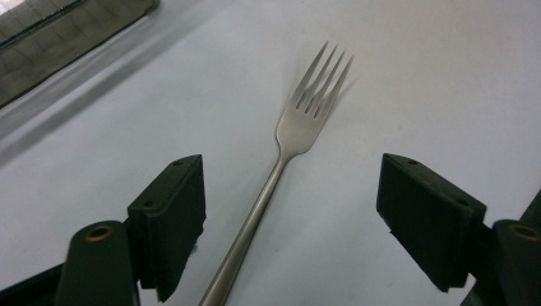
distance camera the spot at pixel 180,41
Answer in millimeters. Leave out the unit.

166

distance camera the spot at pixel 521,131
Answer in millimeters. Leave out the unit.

180

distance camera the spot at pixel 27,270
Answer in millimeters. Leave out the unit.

128

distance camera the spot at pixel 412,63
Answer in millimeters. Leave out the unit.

182

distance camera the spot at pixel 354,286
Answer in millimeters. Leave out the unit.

144

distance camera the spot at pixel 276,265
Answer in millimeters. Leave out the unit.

142

